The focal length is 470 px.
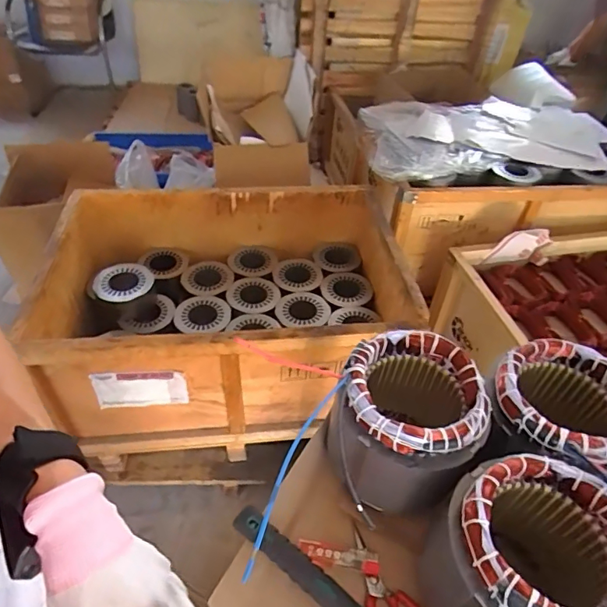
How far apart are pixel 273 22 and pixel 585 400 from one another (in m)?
2.031

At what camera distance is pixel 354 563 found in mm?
478

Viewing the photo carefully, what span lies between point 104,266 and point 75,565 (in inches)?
42.74

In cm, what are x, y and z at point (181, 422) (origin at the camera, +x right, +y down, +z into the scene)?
(-29.6, 28.9, 113.6)

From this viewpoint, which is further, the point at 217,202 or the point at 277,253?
the point at 277,253

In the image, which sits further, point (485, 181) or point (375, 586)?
point (485, 181)

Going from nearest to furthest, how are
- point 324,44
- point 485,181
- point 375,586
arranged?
point 375,586 < point 485,181 < point 324,44

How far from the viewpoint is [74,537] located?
0.281 meters

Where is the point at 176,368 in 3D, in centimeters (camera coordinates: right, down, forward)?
(-26.4, 13.6, 97.6)

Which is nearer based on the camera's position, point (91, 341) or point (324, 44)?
point (91, 341)

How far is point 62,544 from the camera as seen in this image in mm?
277

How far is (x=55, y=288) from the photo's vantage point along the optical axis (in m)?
1.133

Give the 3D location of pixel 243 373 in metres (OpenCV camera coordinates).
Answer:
(-0.134, 0.156, 1.046)

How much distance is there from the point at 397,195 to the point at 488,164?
12.63 inches

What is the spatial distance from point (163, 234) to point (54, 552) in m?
1.127

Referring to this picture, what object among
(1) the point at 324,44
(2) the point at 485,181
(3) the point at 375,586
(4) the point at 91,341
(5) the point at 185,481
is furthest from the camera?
(1) the point at 324,44

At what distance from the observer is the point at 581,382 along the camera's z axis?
20.60 inches

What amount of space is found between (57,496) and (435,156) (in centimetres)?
136.3

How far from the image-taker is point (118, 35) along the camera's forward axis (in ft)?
7.980

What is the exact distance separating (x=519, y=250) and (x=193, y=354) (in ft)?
3.209

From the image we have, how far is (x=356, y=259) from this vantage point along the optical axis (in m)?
1.397

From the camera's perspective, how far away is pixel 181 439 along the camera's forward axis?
116.7 cm

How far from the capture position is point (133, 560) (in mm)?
291
